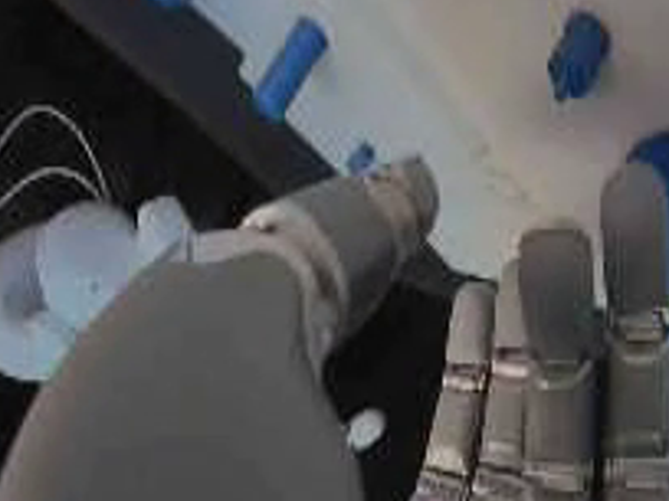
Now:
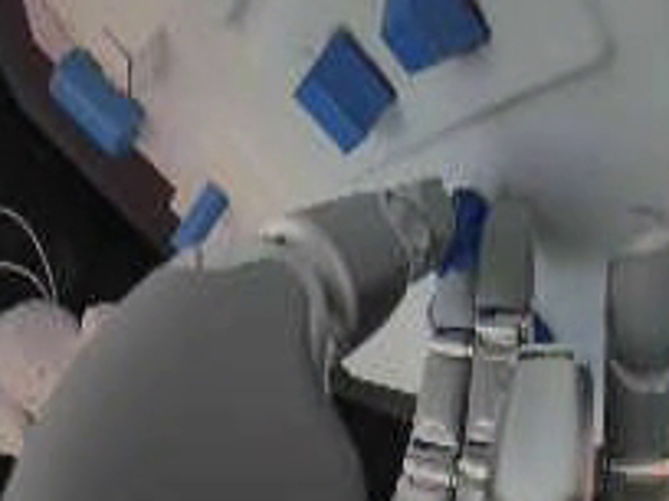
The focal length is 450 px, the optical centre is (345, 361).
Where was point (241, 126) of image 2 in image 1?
out of view
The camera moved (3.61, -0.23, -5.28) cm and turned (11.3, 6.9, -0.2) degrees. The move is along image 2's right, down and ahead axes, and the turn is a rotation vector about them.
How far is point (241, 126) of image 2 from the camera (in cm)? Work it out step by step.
Same point in image 1: out of view, so can't triangulate
Estimated depth ≈ 19.7 cm
